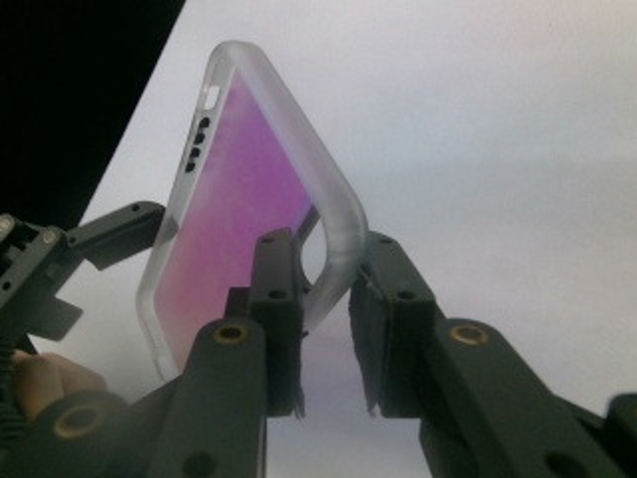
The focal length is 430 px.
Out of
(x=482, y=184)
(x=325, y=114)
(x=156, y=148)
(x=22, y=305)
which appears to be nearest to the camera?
(x=22, y=305)

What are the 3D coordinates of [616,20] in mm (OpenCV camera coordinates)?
(127, -94, 196)

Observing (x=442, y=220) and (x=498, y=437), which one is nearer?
(x=498, y=437)

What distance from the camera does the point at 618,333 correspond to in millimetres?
158

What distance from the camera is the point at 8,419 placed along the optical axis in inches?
5.83

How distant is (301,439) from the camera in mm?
218

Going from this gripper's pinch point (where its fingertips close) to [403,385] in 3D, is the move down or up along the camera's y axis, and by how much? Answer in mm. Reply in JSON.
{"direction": "down", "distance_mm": 19}

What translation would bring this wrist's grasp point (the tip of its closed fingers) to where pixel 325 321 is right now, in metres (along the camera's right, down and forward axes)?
(0.004, 0.038, 0.119)

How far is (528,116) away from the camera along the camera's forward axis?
20.4 centimetres

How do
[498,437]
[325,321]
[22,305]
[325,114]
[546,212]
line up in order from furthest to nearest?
[325,114], [325,321], [546,212], [22,305], [498,437]

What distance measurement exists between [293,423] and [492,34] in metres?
0.226

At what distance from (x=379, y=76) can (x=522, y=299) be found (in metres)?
0.159

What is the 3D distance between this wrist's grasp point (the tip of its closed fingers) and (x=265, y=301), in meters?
0.040

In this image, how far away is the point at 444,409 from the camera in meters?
0.066

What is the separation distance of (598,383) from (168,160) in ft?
1.189

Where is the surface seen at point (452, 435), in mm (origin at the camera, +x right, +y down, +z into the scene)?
(19, 28, 63)

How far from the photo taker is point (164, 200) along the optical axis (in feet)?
1.248

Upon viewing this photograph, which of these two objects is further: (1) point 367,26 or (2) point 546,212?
(1) point 367,26

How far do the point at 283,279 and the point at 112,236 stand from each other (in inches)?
4.71

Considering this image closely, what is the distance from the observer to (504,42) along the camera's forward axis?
224mm

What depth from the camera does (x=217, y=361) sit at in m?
0.062

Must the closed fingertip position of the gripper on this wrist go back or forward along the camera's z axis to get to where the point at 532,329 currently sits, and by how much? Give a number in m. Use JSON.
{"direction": "forward", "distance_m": 0.061}

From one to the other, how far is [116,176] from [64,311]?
30.4 centimetres

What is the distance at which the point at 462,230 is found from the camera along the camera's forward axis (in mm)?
204

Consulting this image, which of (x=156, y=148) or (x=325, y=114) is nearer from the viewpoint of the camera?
(x=325, y=114)

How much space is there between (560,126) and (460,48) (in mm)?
75

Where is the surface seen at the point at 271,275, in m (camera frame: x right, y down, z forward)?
(-0.009, 0.007, 0.083)
